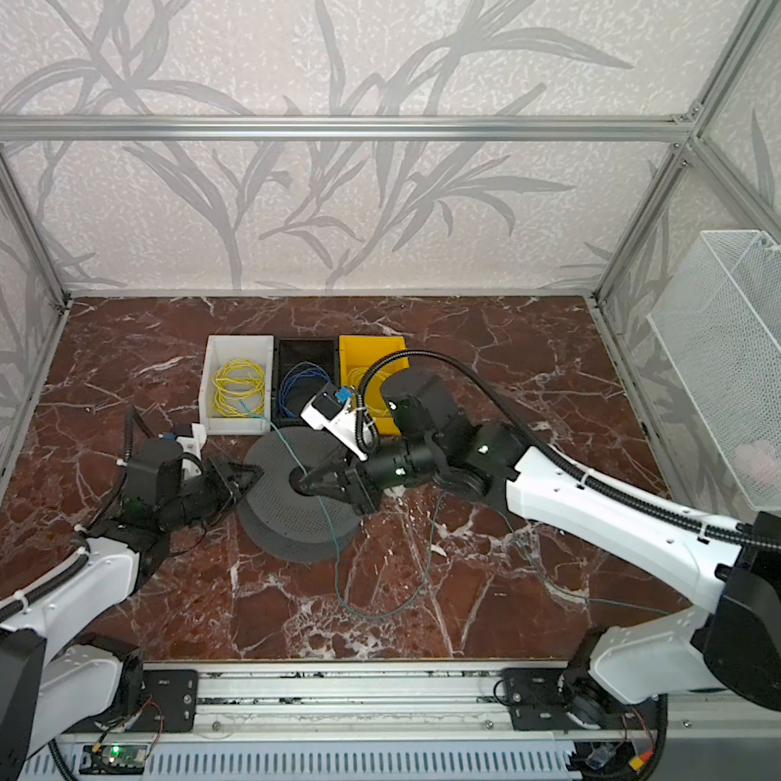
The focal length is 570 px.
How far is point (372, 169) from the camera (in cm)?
105.3
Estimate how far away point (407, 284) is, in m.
1.269
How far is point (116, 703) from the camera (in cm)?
65.1
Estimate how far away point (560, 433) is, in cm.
102.5
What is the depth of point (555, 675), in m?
0.769
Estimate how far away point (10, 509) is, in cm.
93.1
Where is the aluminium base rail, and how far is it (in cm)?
(236, 703), 76.4 cm
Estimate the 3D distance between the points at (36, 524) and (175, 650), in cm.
30.6
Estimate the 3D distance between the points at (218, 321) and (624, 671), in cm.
88.3
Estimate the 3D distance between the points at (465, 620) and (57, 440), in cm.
73.4
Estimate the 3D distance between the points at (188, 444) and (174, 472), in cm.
12.7
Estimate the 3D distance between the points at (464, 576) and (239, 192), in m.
0.774
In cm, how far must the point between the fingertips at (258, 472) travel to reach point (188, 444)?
11.7
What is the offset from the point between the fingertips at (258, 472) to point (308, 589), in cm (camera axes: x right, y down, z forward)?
7.5, 17.1, -1.5
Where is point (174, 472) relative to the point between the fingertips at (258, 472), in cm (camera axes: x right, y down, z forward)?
-8.8, -3.7, -16.7
